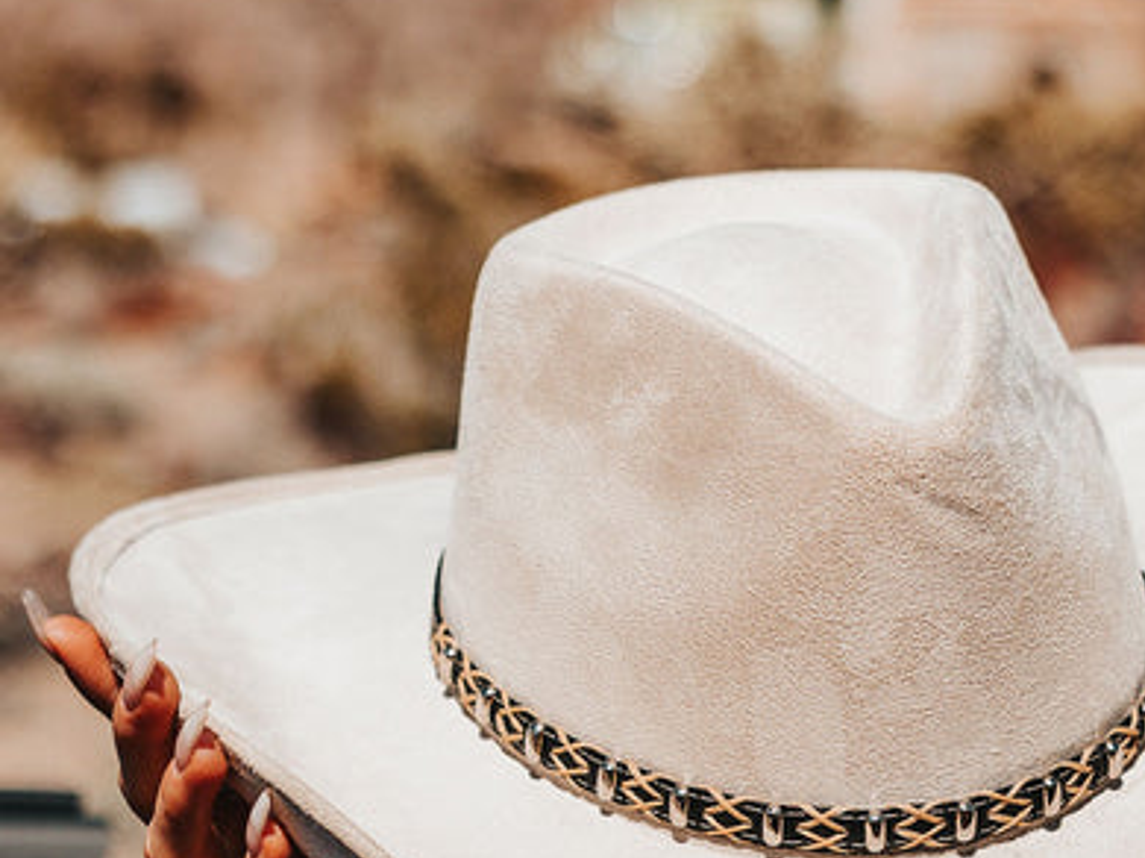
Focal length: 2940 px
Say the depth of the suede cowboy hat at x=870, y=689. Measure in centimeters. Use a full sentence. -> In camera coordinates, the suede cowboy hat at x=870, y=689 has a depth of 69.6 cm.
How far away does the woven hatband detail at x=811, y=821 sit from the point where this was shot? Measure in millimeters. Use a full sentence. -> The woven hatband detail at x=811, y=821 has a depth from the camera of 703 mm.
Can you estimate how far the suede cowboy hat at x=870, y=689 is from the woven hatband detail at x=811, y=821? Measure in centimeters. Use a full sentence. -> A string stretched from the woven hatband detail at x=811, y=821 to the suede cowboy hat at x=870, y=689 would measure 3.5 cm.
